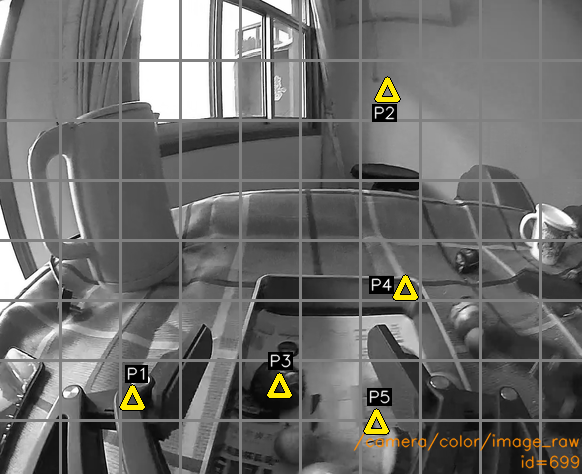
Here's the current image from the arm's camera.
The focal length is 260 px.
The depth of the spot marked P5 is 141mm.
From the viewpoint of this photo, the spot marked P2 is 2156mm away.
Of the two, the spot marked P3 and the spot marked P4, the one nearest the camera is the spot marked P3.
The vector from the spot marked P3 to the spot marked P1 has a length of 112mm.
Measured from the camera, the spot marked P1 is 58mm away.
